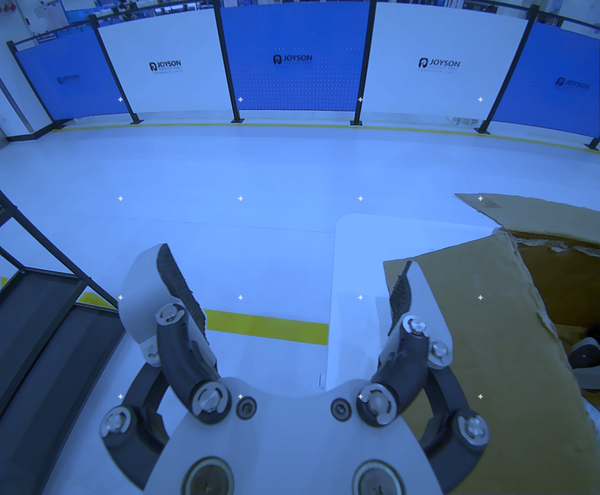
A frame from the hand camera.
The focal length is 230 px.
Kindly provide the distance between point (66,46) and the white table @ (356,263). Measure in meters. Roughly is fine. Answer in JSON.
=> {"result_m": 4.3}
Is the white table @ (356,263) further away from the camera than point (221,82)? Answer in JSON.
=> {"result": false}
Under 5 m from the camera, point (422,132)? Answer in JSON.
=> {"result": true}
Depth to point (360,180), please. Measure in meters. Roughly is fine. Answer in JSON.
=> {"result_m": 1.8}
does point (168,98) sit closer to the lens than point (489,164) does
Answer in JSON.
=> {"result": false}
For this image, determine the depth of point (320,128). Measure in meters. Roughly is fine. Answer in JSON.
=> {"result_m": 2.6}
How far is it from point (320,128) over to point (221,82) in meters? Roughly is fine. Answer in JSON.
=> {"result_m": 1.3}
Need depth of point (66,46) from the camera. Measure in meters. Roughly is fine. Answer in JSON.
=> {"result_m": 2.3}
